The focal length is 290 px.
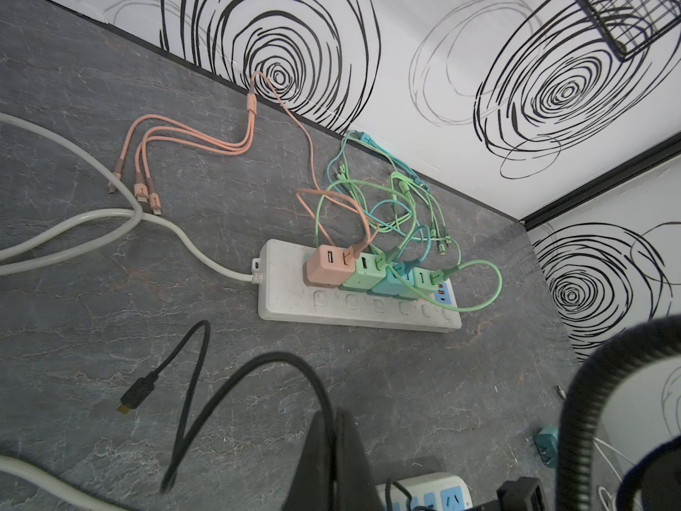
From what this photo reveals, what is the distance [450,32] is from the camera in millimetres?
432

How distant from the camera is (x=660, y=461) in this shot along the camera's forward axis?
0.123 metres

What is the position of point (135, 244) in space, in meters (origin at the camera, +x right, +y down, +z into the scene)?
(-0.192, -0.010, 0.264)

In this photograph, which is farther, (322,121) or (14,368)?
(322,121)

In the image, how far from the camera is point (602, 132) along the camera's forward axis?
60.3cm

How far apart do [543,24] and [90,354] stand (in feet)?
2.184

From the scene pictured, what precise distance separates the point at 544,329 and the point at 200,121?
29.01 inches

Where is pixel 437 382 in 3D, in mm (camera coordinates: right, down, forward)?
(134, 165, 395)

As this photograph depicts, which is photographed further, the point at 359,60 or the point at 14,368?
the point at 359,60

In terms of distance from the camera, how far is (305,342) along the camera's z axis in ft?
1.036

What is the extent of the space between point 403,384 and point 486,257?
0.373 metres

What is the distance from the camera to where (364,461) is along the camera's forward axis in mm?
69

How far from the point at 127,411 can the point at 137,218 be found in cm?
14.8

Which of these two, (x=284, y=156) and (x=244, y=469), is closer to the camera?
(x=244, y=469)

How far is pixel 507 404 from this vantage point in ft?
1.496

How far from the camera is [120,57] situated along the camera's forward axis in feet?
1.103

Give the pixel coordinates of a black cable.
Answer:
[193, 377]

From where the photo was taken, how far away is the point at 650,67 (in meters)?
0.496
